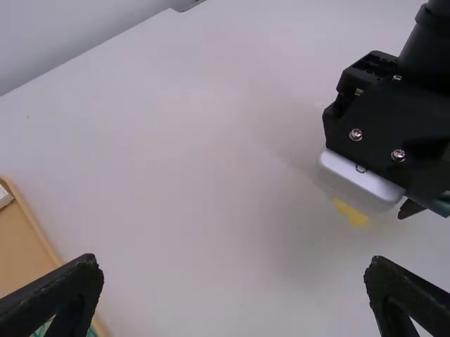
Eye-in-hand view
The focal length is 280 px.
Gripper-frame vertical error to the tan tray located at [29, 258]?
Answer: Down 4.1 in.
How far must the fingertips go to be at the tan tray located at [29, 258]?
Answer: 9.3 in.
